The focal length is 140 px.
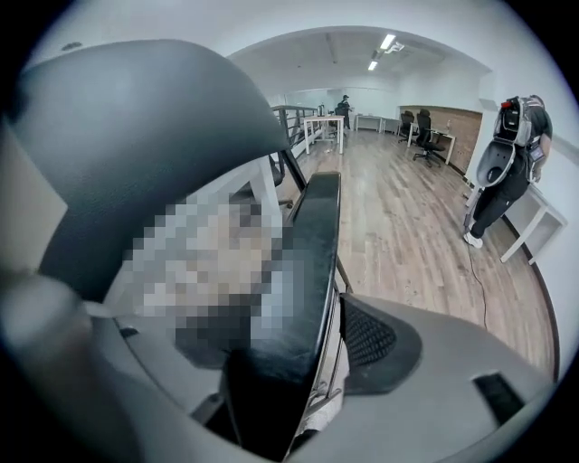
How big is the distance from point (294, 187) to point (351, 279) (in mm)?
1295

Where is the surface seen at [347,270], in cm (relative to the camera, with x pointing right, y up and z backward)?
(37.1, -27.8, -82.9)

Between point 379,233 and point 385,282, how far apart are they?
1.402ft

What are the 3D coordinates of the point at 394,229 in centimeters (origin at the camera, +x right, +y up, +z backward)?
(88.8, -1.0, -100.3)

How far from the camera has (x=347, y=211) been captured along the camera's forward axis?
1.247m

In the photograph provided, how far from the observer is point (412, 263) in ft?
2.494

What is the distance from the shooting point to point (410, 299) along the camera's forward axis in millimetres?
605

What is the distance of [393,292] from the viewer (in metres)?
0.664

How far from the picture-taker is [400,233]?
962 mm

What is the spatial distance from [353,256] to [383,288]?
28.7cm

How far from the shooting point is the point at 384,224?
1059 millimetres

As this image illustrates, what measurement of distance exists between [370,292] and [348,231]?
1.659 feet

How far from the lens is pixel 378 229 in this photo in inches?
40.63

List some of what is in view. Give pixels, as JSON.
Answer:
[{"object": "seat panel", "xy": [313, 244]}]

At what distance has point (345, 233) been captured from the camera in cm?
105.2
